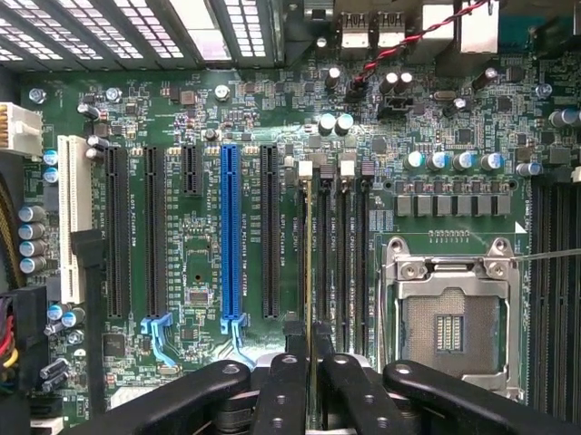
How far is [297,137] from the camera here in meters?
0.193

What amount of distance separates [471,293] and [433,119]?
95mm

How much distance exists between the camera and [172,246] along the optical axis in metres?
0.196

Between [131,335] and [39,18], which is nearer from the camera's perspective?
[39,18]

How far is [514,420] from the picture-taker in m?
0.076

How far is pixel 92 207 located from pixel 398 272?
0.169 metres

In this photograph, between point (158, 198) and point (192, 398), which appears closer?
point (192, 398)

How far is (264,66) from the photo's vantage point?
7.55 inches

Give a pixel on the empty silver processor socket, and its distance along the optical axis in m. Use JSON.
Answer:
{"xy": [449, 327], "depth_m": 0.192}

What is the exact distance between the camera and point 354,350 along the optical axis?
19.3cm

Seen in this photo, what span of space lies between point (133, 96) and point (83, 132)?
34 millimetres

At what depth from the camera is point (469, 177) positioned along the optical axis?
192 millimetres

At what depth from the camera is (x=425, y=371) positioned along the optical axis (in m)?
0.099

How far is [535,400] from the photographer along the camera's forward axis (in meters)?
0.193

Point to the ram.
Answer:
(309,255)

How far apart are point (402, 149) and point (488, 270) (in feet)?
0.259

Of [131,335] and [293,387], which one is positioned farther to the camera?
[131,335]

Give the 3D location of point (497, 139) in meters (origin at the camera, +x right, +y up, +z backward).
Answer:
(0.112, 0.045, -0.192)

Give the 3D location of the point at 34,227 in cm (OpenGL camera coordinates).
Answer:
(-13.8, -0.3, -19.1)
